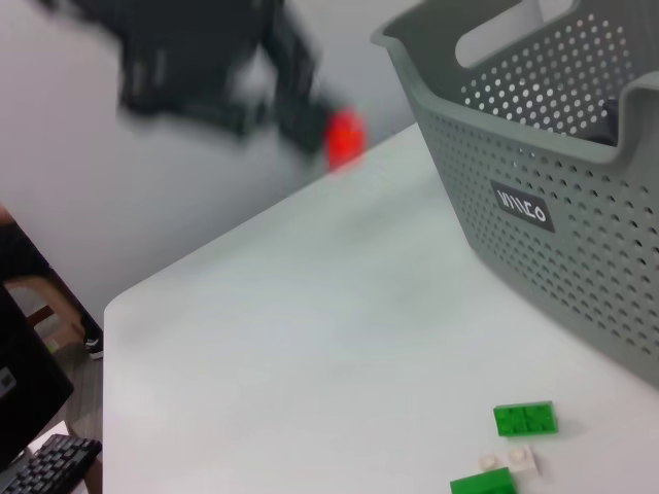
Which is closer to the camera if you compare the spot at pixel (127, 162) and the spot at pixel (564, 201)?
the spot at pixel (564, 201)
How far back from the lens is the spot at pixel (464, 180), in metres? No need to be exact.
0.43 m
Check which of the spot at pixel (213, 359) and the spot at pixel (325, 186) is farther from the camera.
the spot at pixel (325, 186)
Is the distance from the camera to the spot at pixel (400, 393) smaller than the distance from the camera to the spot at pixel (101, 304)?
yes
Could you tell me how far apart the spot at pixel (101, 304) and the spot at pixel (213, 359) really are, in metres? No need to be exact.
0.37 m
